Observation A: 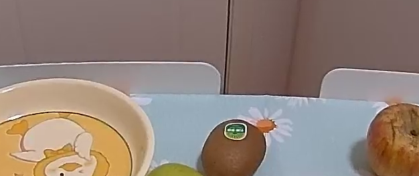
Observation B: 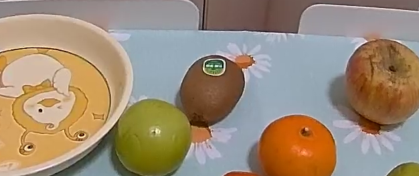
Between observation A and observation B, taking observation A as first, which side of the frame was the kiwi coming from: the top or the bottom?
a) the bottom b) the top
a
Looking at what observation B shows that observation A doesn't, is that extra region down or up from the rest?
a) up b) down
b
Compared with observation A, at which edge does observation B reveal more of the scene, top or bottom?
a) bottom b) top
a
